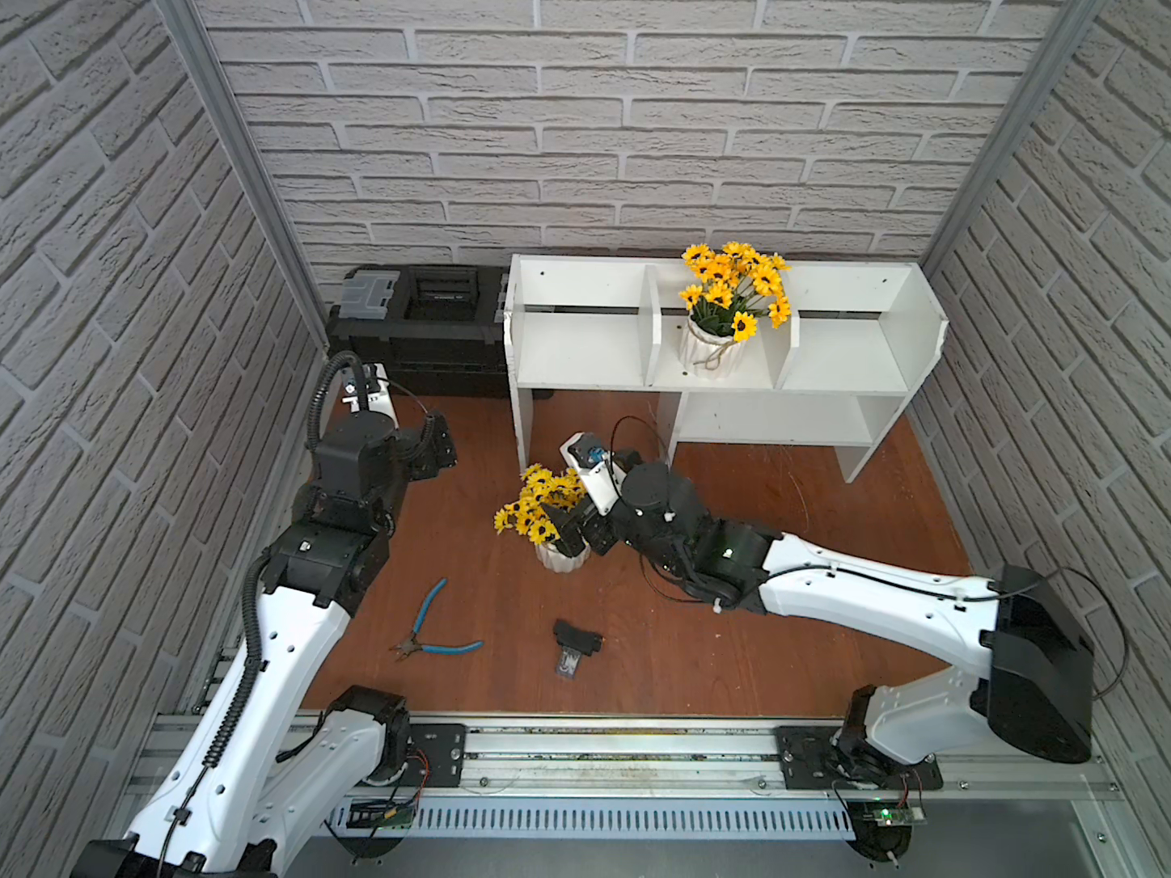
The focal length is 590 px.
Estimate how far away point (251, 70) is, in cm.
86.3
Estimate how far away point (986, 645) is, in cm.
43.1
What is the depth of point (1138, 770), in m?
0.712
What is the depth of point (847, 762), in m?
0.670
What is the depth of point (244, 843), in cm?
41.5
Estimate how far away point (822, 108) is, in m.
0.907
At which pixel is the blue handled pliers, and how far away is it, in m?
(412, 646), 0.840 m
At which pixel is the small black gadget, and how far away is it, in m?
(574, 645), 0.835 m
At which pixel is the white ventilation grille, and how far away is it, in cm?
(633, 819), 72.1 cm
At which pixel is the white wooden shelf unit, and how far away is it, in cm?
(856, 338), 90.2 cm
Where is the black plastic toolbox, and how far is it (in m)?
(427, 330), 1.010 m
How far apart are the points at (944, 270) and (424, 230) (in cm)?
96.6
